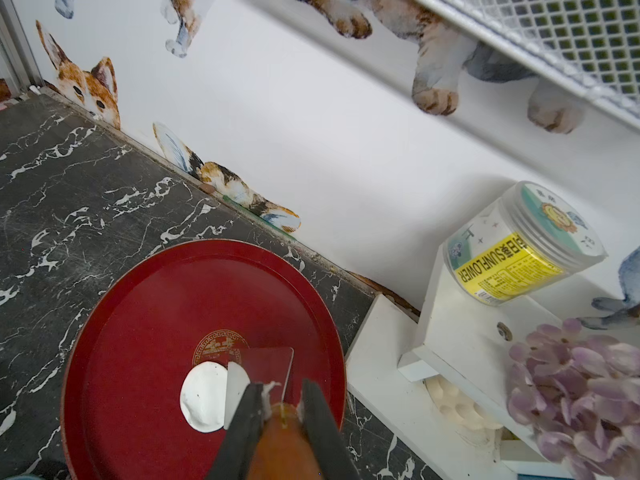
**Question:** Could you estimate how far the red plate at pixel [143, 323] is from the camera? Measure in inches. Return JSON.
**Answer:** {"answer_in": 11.8}

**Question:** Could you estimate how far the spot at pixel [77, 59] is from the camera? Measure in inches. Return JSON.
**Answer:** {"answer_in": 15.6}

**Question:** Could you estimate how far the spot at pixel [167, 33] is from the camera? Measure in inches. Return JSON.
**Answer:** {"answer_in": 13.1}

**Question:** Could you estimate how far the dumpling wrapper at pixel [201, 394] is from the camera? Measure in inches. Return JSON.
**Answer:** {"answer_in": 11.2}

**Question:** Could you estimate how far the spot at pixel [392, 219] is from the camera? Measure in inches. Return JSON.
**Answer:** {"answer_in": 15.9}

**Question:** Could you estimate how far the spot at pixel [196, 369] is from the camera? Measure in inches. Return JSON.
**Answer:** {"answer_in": 11.7}

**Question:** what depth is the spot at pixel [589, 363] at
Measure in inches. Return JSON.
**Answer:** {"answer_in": 8.1}

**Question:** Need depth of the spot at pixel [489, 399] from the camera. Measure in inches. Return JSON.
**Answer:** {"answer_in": 9.5}

